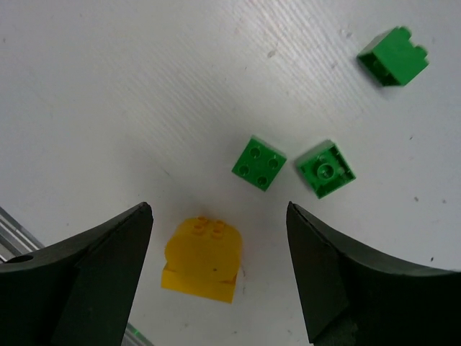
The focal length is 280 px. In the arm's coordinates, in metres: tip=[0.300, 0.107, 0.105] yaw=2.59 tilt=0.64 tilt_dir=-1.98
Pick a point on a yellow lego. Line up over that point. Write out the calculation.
Yellow lego: at (204, 249)
Where the gripper would land: (232, 174)
Gap right in the picture ≈ -0.021 m
Gap up in the picture ≈ -0.061 m
Picture right, in the arm's axes = (cos(yaw), sin(yaw)) = (cos(2.59), sin(2.59)) = (-0.852, 0.524)
Picture up, in the arm's axes = (-sin(yaw), cos(yaw)) = (-0.524, -0.852)
Move = gap right * picture right + gap up * picture up = -0.021 * (-0.852, 0.524) + (-0.061) * (-0.524, -0.852) = (0.050, 0.041) m
Target = tip + move = (0.300, 0.107) + (0.050, 0.041) = (0.350, 0.148) m
Distance to move = sqrt(0.050^2 + 0.041^2) = 0.065 m
Lined up before moving (within 0.02 m)? 0.065 >= 0.02, so no
